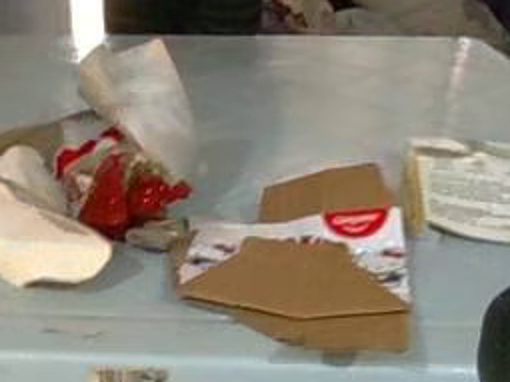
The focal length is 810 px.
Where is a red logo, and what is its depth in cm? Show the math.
Position in the image: (357, 225)
Edge pixels: (327, 225), (385, 222)
Apparent size = √((385 − 327)² + (225 − 222)²) = 58 px
Actual size ≈ 3.0 cm
Distance from the camera = focal length × actual size ÷ apparent size = 810 × 3.0 ÷ 58 = 41.9 cm
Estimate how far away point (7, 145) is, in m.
0.55
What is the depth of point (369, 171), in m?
0.45
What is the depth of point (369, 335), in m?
0.35
